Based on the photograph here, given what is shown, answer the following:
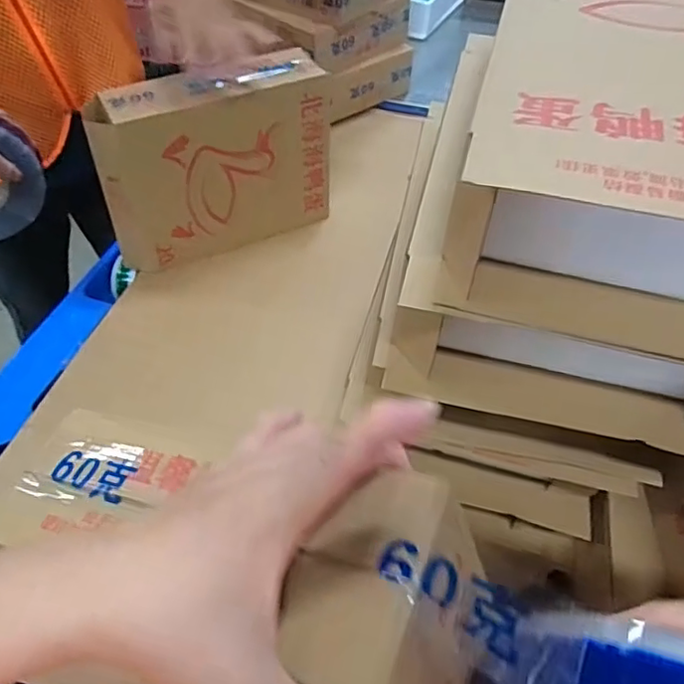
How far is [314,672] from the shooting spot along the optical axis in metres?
0.212

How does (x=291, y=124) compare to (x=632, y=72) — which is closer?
(x=632, y=72)

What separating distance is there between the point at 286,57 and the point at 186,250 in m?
0.311

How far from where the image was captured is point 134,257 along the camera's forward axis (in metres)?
0.836

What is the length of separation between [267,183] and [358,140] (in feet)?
1.407

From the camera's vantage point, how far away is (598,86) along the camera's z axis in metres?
0.346

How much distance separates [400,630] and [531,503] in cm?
41.3

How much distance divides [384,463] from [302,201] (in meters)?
0.726

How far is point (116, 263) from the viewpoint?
888 mm

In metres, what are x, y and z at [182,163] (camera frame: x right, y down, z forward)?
(-0.211, -0.236, 0.763)

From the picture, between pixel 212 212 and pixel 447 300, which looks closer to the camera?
pixel 447 300

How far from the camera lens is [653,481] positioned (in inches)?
19.32

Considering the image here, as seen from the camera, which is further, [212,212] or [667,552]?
[212,212]

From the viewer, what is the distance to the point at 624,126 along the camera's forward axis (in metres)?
0.318

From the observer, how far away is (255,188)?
2.807ft

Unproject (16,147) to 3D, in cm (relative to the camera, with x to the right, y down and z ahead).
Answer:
(-38.7, -23.1, 67.5)

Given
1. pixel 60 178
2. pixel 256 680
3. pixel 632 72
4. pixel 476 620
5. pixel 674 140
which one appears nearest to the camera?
pixel 256 680

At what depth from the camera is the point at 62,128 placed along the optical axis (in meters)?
0.875

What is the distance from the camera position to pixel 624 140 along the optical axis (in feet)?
1.015

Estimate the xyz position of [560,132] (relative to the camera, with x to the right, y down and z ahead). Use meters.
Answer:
(0.114, -0.110, 0.315)

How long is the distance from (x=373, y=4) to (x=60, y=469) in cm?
101.2

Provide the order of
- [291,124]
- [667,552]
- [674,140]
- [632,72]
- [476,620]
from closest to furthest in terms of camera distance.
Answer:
1. [476,620]
2. [674,140]
3. [632,72]
4. [667,552]
5. [291,124]

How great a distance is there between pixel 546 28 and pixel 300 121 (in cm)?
48.5
